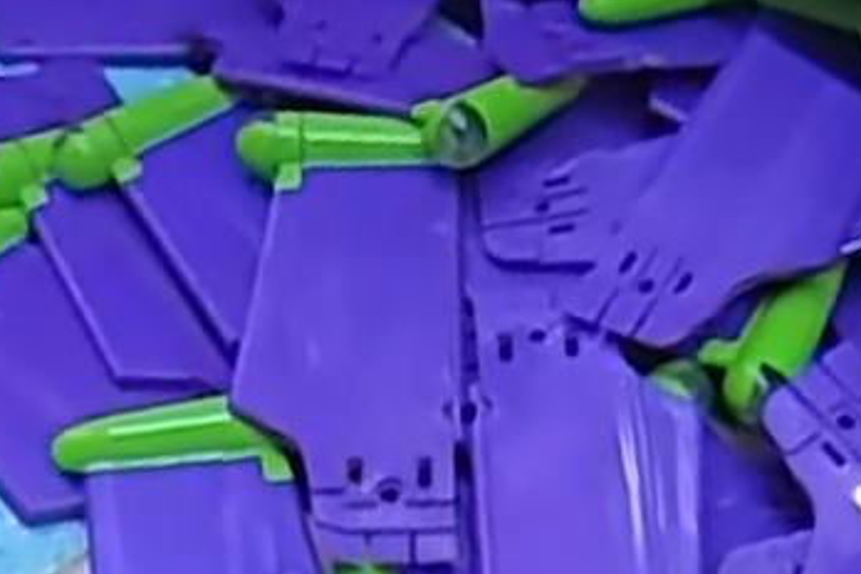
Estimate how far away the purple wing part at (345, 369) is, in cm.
30.9
